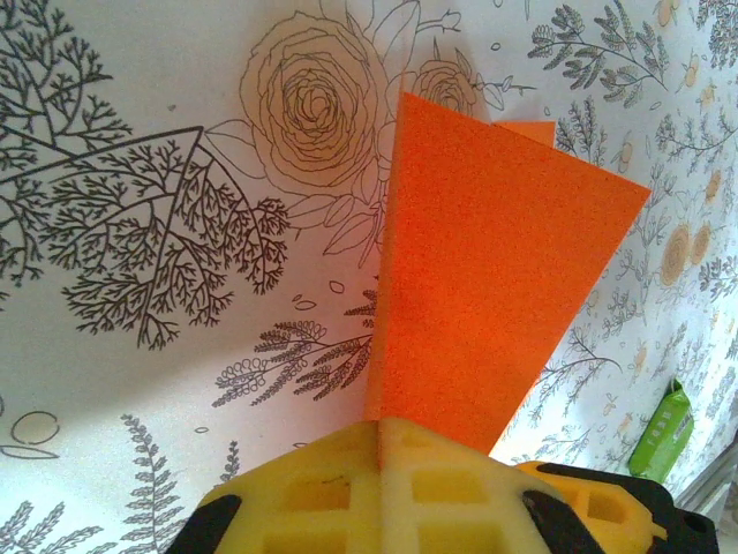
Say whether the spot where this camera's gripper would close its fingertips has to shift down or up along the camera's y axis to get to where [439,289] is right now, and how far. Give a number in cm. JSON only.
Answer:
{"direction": "up", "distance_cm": 3.1}

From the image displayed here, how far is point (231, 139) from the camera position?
0.097 m

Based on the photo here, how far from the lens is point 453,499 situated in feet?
0.239

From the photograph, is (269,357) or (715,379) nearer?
(269,357)

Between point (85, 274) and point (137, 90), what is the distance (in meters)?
0.036

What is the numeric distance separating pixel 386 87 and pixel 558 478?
131mm

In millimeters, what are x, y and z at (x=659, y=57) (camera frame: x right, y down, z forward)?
(129, -99, 201)

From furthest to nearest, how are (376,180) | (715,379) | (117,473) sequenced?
1. (715,379)
2. (376,180)
3. (117,473)

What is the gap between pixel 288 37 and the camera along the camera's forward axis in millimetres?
99

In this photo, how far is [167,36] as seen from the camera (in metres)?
0.085

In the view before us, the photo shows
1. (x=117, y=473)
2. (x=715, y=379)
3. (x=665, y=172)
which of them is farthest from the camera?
(x=715, y=379)

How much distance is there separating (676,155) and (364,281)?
0.682 feet

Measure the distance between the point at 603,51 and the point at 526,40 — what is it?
50 mm

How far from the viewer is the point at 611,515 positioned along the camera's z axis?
0.135m

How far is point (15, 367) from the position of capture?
0.083 meters

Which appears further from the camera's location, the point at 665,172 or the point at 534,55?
the point at 665,172

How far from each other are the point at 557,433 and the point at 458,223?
0.161 metres

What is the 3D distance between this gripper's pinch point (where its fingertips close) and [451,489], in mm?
24

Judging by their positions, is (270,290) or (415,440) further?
(270,290)

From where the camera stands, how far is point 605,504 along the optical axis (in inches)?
5.38

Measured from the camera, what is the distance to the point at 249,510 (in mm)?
60

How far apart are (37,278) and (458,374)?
0.109 meters

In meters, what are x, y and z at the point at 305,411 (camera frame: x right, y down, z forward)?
(-0.019, 0.038, 0.128)

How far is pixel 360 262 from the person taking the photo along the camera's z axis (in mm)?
126

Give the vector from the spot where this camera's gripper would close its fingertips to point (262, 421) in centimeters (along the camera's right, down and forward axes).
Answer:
(-3.1, 0.4, 2.6)

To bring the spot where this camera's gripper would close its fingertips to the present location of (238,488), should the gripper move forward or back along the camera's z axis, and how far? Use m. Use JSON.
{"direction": "back", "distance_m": 0.028}

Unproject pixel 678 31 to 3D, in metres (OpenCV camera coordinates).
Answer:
(0.142, -0.114, 0.206)
